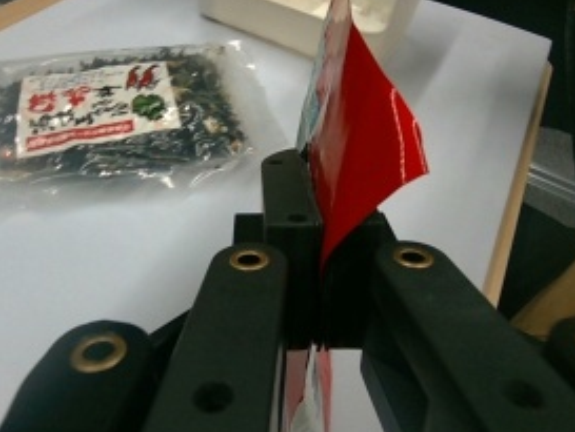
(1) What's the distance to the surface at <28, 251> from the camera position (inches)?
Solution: Its depth is about 11.5 in.
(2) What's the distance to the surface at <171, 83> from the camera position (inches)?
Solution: Its depth is about 14.8 in.
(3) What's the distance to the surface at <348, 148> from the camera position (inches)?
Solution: Its depth is about 3.3 in.
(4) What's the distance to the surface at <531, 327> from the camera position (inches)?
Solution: Its depth is about 13.2 in.
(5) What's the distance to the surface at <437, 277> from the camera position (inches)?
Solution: Its depth is about 2.9 in.
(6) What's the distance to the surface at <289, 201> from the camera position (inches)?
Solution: Its depth is about 3.8 in.
